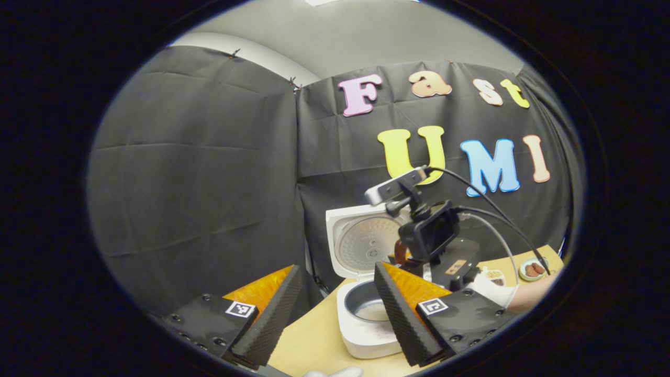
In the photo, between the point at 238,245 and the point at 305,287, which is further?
the point at 305,287

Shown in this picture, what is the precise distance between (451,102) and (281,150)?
1.053 metres

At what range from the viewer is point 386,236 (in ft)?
1.467

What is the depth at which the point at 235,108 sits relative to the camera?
661 millimetres

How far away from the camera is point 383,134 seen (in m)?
0.836

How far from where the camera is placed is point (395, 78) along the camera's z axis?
0.800 meters

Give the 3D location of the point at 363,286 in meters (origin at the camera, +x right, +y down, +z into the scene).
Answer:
(0.079, 0.319, 0.413)

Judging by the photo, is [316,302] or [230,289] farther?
[316,302]

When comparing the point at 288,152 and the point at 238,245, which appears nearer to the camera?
the point at 238,245

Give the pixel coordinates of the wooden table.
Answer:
(314,340)

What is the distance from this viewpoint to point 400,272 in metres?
0.115

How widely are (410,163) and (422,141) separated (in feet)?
0.497

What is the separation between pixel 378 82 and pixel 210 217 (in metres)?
1.246

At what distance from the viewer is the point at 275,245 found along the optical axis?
797 mm

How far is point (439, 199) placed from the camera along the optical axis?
72.7 centimetres

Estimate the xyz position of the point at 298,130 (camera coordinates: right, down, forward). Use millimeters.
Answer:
(-251, -460, 1039)

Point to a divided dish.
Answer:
(492, 275)

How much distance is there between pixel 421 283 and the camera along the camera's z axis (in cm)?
9.2

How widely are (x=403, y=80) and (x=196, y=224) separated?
55.19 inches

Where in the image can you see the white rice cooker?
(366, 335)
